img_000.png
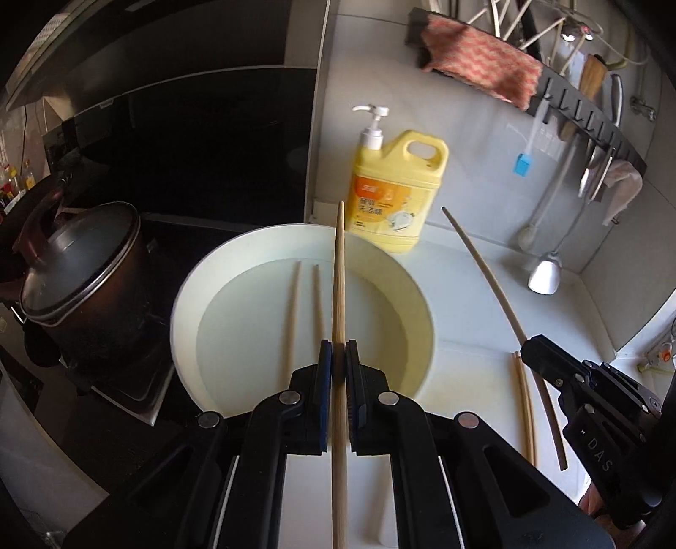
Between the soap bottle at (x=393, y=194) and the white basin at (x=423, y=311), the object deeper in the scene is the soap bottle.
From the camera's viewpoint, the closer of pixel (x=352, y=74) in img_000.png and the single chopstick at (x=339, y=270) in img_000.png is the single chopstick at (x=339, y=270) in img_000.png.
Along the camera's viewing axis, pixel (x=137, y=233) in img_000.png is 206 millimeters out.
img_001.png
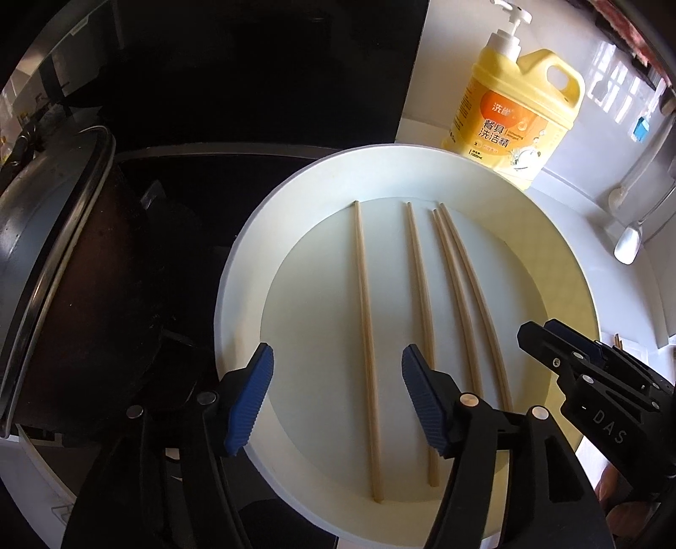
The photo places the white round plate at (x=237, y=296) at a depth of 134 millimeters.
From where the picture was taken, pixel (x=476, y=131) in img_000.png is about 343 millimeters away.
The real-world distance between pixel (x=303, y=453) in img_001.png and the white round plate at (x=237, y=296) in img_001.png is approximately 106 millimeters.
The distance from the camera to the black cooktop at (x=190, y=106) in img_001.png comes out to 232 millimeters.
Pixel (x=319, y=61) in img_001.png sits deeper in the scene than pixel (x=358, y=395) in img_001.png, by 28 millimeters.
